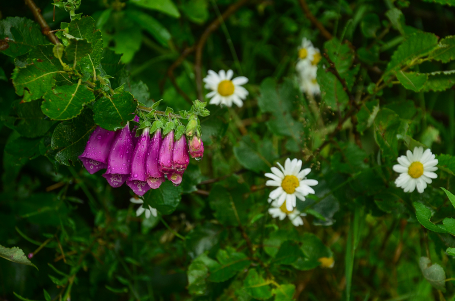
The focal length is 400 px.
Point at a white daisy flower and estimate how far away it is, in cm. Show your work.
Pixel: (290, 183)
Opposite edges: (278, 206), (300, 160)
Span in pixels = sqrt((300 - 278)^2 + (206 - 160)^2) = 51 px
Physical span: about 4.8 cm
Distance from the camera = focal length * physical span / span in pixels = 400 * 4.8 / 51 = 37.6 cm
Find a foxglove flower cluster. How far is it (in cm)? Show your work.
Pixel: (141, 157)
Opposite edges: (78, 157), (202, 154)
Span in pixels = sqrt((202 - 78)^2 + (157 - 154)^2) = 124 px
Physical span: about 8.8 cm
Distance from the camera = focal length * physical span / span in pixels = 400 * 8.8 / 124 = 28.4 cm
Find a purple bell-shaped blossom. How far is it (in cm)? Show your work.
Pixel: (140, 164)
Opposite edges: (136, 193), (144, 128)
Span in pixels = sqrt((144 - 136)^2 + (193 - 128)^2) = 65 px
Physical span: about 4.7 cm
Distance from the camera = focal length * physical span / span in pixels = 400 * 4.7 / 65 = 28.9 cm
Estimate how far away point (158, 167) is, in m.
0.283
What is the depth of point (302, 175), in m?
0.376
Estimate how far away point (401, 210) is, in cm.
36.5
